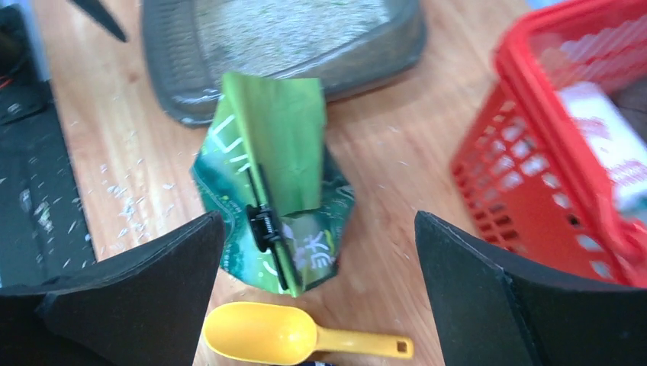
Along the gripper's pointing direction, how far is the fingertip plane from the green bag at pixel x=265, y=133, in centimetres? 13.4 centimetres.
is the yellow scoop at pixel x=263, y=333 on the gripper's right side No.
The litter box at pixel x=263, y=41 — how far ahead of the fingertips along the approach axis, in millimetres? 380 millimetres.
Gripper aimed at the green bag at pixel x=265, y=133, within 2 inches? No.
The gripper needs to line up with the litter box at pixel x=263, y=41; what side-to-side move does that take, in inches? Left 3.1 inches.
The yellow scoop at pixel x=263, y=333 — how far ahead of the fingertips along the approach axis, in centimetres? 2.0 centimetres.
